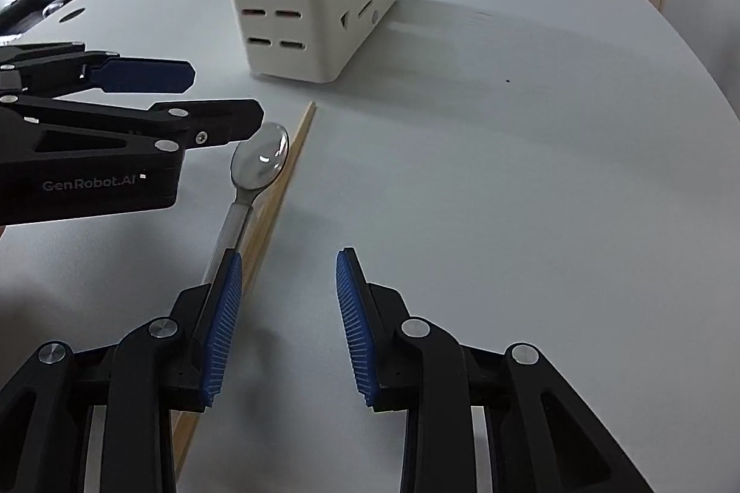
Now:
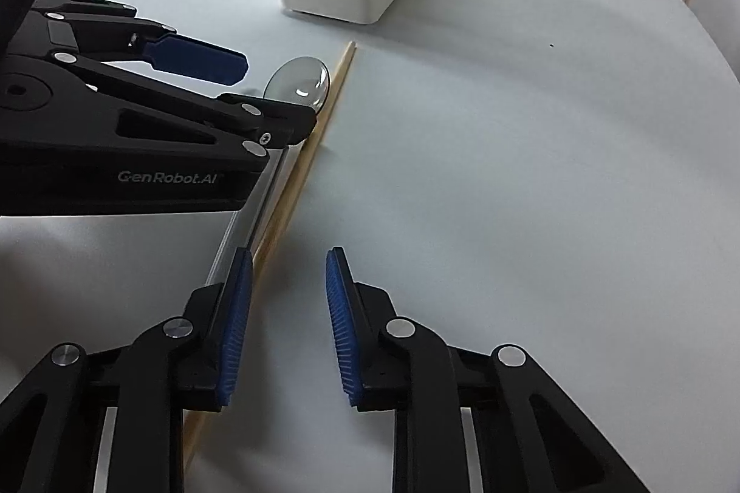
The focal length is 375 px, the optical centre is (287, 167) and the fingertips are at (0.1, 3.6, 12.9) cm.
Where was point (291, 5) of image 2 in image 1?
[258, 68]
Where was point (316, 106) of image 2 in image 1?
[276, 169]
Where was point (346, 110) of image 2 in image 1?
[306, 171]
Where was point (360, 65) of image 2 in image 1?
[320, 125]
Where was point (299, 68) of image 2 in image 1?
[261, 136]
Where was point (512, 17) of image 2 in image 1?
[471, 56]
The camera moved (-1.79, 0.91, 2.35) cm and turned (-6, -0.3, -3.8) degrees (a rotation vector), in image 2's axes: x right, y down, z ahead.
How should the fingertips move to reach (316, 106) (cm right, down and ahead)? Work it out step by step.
In image 1: (276, 169)
Lens distortion: small
With the camera's turn undone = (276, 169) rotated by (6, 0.3, 3.8) degrees = (279, 129)
Parallax in x = 279 - 316 = -37 px
Pixels from centre = 279 - 287 = -8 px
Depth = (focal length * move right - pixels from centre * move ahead) / parallax = (375 * (-1.79) - (-8) * 2.35) / (-37) = (-671.25 - (-18.8)) / (-37) = -652.45 / (-37) = 17.6 cm
Right of the camera = (x - centre x) * depth / focal length = (316 - 287) * 17.6 / 375 = 1.4 cm
Down from the camera = (y - centre y) * depth / focal length = (106 - 167) * 17.6 / 375 = -2.9 cm
Offset = (right, down, depth) - fingertips = (1.4, -2.9, 17.6) - (0.1, 3.6, 12.9) = (1.3, -6.5, 4.7) cm
Between the fingers? no
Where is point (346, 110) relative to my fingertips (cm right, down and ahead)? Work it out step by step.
In image 1: (306, 171)
Lens distortion: small
With the camera's turn undone = (306, 171) rotated by (6, 0.3, 3.8) degrees = (309, 133)
Parallax in x = 309 - 346 = -37 px
Pixels from centre = 309 - 287 = 22 px
Depth = (focal length * move right - pixels from centre * move ahead) / parallax = (375 * (-1.79) - 22 * 2.35) / (-37) = (-671.25 - 51.7) / (-37) = -722.95 / (-37) = 19.5 cm
Right of the camera = (x - centre x) * depth / focal length = (346 - 287) * 19.5 / 375 = 3.1 cm
Down from the camera = (y - centre y) * depth / focal length = (110 - 167) * 19.5 / 375 = -3.0 cm
Offset = (right, down, depth) - fingertips = (3.1, -3.0, 19.5) - (0.1, 3.6, 12.9) = (3.0, -6.6, 6.6) cm
Between the fingers? no
